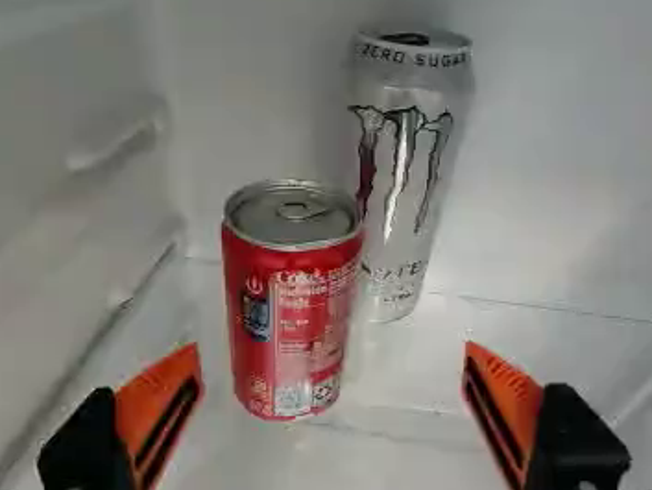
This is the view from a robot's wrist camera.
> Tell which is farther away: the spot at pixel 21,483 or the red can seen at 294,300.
From the camera's viewpoint, the farther of the spot at pixel 21,483 and the red can seen at 294,300 is the spot at pixel 21,483.
